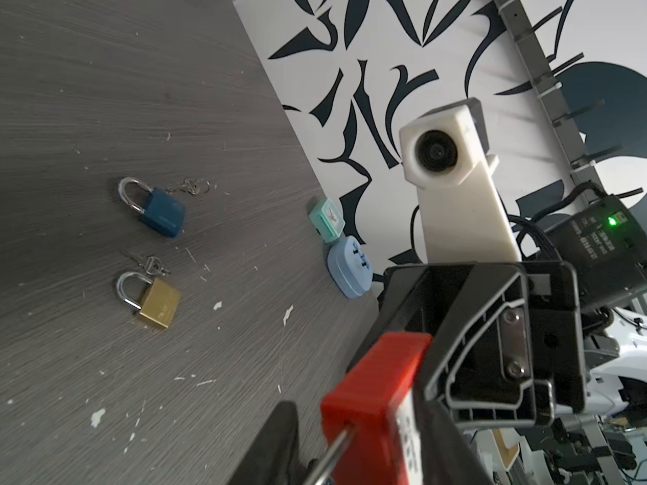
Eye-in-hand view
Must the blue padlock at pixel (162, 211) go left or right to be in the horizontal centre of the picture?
Right
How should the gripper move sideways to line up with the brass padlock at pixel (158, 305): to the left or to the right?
Left
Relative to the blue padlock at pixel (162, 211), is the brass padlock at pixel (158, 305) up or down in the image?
Down
